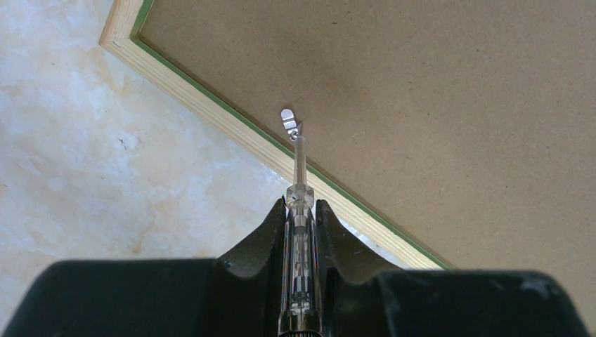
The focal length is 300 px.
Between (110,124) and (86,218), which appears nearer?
(110,124)

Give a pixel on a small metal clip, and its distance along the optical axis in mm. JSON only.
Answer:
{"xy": [289, 121], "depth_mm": 197}

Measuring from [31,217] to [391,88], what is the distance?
32.5 cm

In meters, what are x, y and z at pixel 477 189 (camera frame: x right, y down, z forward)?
(0.117, 0.014, 0.203)

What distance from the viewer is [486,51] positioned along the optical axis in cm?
17.0

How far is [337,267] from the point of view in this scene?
0.232ft

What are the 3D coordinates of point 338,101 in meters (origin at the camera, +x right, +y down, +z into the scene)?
(0.022, -0.042, 0.191)

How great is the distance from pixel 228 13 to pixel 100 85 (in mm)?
113

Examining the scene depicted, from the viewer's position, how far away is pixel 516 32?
6.48 inches

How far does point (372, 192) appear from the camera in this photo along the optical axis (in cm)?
21.2

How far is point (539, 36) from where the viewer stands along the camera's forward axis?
164 mm

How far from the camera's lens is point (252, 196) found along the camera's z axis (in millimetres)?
237

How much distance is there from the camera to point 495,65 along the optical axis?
0.564 feet

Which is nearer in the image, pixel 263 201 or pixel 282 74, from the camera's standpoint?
pixel 282 74

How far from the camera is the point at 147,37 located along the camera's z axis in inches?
7.43

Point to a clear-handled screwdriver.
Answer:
(301, 210)

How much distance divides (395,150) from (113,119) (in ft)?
0.673

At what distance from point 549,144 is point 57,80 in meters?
0.337

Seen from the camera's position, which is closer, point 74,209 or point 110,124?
point 110,124
